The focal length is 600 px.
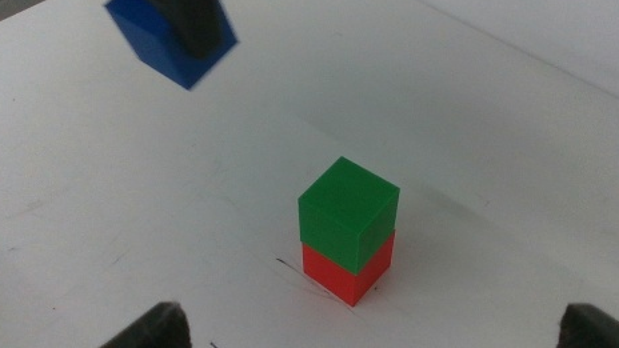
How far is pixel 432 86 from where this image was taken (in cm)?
63.1

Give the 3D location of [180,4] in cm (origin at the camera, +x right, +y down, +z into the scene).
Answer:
(-6.5, -8.6, 31.1)

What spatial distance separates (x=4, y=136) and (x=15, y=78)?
8.7cm

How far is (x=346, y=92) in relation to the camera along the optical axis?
623 mm

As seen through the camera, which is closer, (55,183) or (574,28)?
(55,183)

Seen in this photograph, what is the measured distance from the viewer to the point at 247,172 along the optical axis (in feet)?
1.790

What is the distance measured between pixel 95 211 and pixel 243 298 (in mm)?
154

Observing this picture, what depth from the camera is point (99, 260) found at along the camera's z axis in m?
0.481

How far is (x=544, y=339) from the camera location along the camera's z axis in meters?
0.435

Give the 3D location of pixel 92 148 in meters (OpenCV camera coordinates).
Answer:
(-0.198, -0.023, 0.564)

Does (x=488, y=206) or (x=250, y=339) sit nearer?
(x=250, y=339)

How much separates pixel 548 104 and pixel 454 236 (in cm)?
21.0

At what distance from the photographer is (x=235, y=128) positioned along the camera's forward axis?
584 mm

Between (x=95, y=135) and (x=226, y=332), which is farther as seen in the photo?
(x=95, y=135)

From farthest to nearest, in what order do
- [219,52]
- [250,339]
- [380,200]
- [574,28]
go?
[574,28] > [250,339] > [380,200] > [219,52]

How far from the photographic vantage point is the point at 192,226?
1.656 feet

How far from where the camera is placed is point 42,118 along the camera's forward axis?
1.939ft

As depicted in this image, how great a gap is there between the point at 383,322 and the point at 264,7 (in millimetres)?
431

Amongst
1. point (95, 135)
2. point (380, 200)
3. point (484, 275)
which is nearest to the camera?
point (380, 200)

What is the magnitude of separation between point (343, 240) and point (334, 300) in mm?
85

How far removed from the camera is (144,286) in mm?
465

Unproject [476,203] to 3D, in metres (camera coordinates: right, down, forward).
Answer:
(0.147, 0.026, 0.522)

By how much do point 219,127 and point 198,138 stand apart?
0.078 ft
